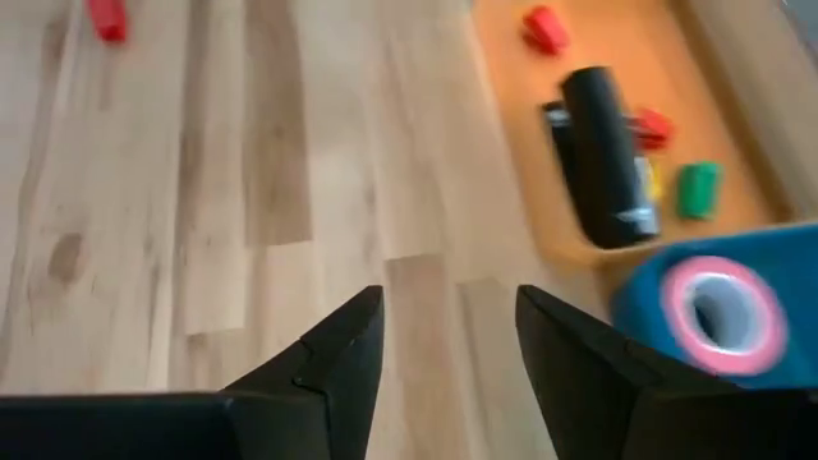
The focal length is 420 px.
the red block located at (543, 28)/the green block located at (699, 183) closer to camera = the green block
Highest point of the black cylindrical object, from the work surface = 55mm
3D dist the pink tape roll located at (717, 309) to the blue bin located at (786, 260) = 68mm
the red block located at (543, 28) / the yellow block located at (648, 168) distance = 132mm
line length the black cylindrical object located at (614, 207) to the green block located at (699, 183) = 79mm
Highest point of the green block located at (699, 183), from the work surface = 29mm
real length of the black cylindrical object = 115mm
